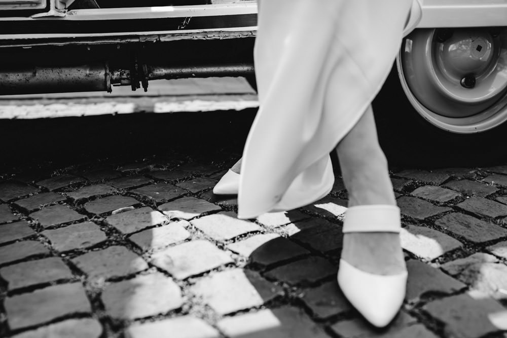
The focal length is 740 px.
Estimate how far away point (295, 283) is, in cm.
94.2
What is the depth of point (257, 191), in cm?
91.1
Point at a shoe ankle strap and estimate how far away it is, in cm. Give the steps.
Pixel: (372, 219)
Edge pixels: (343, 220), (399, 218)
Apparent size = sqrt((399 - 343)^2 + (220 - 218)^2) = 56 px
True size: about 6.9 cm
Depth = focal length * true size / apparent size = 740 * 6.9 / 56 = 91.2 cm
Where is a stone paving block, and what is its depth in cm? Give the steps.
Pixel: (234, 291)
Edge pixels: (190, 291), (283, 291)
Apparent size = 283 - 190 = 93 px
True size: about 11.5 cm
Depth = focal length * true size / apparent size = 740 * 11.5 / 93 = 91.5 cm
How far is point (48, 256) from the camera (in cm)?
101.6
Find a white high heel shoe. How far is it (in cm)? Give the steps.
Pixel: (370, 285)
Edge pixels: (369, 205), (376, 325)
Apparent size = sqrt((376 - 369)^2 + (325 - 205)^2) = 120 px
True size: about 14.2 cm
Depth = focal length * true size / apparent size = 740 * 14.2 / 120 = 87.6 cm
